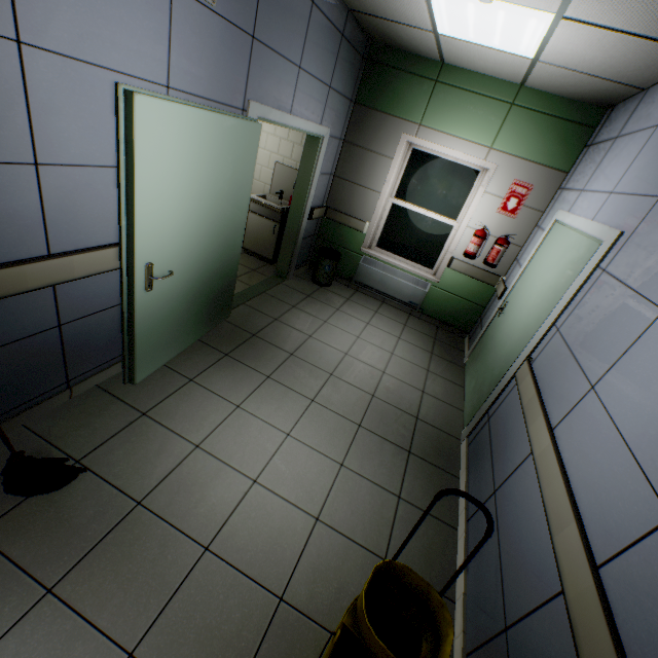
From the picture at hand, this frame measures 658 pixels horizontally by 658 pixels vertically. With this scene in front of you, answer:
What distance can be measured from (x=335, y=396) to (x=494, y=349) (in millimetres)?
1882

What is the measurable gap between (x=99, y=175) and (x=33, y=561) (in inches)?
82.2

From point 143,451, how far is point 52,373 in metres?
0.81

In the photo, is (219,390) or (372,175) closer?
(219,390)

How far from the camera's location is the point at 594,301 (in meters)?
2.15

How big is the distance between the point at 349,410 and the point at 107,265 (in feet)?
7.55

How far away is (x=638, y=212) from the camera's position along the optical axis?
6.99 ft

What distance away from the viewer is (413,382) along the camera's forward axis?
3924 mm

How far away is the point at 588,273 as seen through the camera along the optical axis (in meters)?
2.35

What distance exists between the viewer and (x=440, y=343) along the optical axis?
5008mm

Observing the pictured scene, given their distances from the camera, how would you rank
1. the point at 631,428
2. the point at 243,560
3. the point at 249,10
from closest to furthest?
the point at 631,428
the point at 243,560
the point at 249,10

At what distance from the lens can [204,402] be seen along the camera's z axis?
2.77 metres

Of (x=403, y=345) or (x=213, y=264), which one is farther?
(x=403, y=345)

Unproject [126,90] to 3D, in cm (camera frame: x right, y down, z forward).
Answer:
(-103, -121, 167)

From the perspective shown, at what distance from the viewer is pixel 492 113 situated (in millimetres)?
4188

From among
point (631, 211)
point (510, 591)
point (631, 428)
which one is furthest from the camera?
point (631, 211)

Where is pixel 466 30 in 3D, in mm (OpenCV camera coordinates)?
(1258, -2738, 3016)

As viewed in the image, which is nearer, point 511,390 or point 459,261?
point 511,390

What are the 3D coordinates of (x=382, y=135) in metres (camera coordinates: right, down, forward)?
(0.78, -2.79, 4.73)

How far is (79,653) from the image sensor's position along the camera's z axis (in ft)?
4.71

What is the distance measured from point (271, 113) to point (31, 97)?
2011 millimetres

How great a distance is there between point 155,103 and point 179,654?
2770 millimetres

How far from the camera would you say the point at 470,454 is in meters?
2.97
